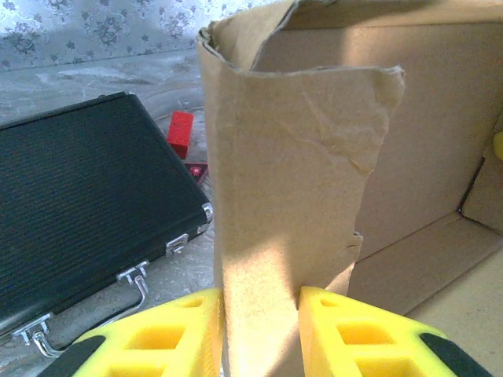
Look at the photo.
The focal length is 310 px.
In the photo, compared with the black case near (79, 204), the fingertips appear lower.
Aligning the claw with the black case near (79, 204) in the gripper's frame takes 17.9 centimetres to the left and 7.4 centimetres down.
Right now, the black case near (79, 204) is 27.7 centimetres from the gripper tips.
